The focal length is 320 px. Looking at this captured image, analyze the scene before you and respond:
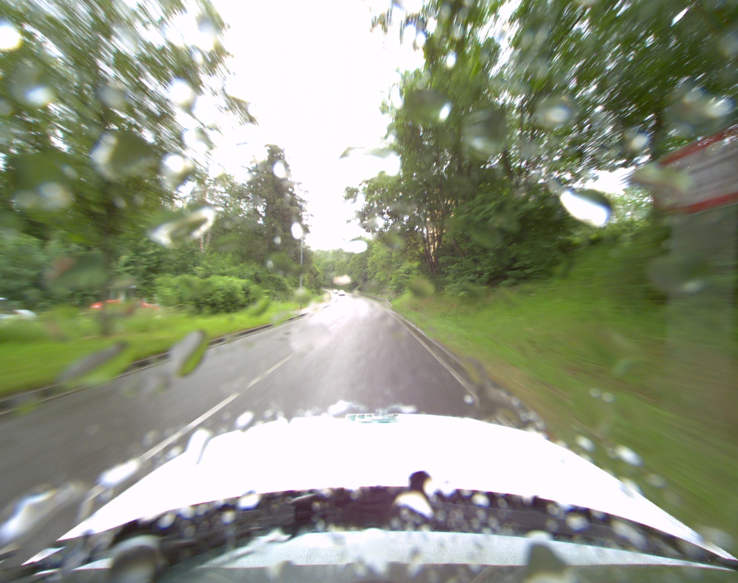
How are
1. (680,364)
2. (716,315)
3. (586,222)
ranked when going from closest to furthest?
(680,364) < (716,315) < (586,222)

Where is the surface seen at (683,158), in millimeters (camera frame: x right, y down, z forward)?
(2607, -1091, 2642)

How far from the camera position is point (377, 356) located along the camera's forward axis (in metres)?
7.66

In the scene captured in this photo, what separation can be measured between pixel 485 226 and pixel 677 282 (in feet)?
28.2

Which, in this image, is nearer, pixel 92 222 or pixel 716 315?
pixel 716 315

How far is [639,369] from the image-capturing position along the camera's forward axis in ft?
18.7

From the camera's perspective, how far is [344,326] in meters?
14.8

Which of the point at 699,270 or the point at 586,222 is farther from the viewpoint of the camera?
the point at 586,222

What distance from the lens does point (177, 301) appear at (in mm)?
18266

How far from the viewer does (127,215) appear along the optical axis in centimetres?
929

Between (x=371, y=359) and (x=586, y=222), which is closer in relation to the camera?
(x=371, y=359)

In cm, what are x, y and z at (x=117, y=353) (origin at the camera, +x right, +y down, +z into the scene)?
(-552, 135, 693)

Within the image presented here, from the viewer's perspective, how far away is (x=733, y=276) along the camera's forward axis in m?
6.00

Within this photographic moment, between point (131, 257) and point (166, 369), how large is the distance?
92.6 ft

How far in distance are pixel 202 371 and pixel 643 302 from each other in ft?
35.7

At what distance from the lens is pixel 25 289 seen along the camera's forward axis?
2393cm

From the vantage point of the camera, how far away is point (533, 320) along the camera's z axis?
1060 centimetres

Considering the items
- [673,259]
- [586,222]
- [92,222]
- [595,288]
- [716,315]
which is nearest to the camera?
[716,315]

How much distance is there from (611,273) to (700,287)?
2.52 m

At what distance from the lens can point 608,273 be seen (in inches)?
363

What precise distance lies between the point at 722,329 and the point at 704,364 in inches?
43.8

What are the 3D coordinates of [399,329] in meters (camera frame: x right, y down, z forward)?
(1.29, 1.57, 13.30)

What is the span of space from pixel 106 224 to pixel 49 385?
20.4 ft
